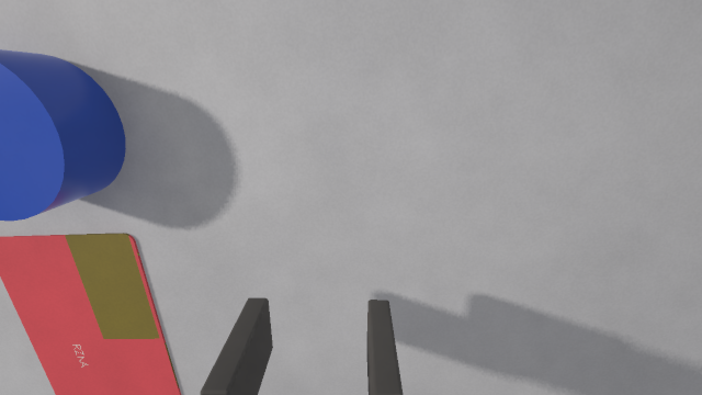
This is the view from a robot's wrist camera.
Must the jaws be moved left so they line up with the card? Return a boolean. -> true
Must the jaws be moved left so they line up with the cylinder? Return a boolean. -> true
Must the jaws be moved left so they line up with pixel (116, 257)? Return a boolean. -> true
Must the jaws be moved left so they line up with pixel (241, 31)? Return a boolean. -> true
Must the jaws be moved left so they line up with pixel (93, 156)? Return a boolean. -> true
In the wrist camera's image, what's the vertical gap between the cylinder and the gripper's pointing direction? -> up: 5.3 cm
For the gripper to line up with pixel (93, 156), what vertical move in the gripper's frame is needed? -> up: 4.6 cm
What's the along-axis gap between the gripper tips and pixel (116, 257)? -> 2.2 cm
